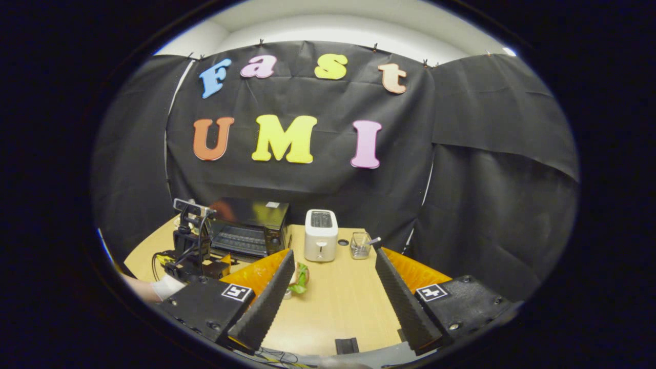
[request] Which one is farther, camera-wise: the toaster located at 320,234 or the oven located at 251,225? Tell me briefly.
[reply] I'd go with the toaster.
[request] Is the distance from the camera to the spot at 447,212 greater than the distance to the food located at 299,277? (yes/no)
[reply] yes
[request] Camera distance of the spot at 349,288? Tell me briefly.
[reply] Roughly 47.3 cm.
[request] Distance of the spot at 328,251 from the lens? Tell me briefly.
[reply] It's roughly 59.3 cm from the lens.
